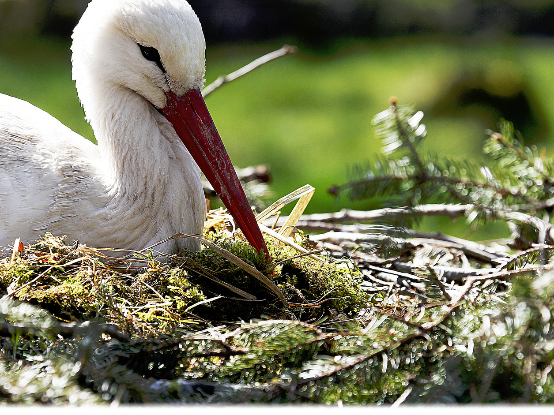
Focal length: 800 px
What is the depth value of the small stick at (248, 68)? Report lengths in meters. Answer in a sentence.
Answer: The small stick at (248, 68) is at a depth of 0.739 metres.
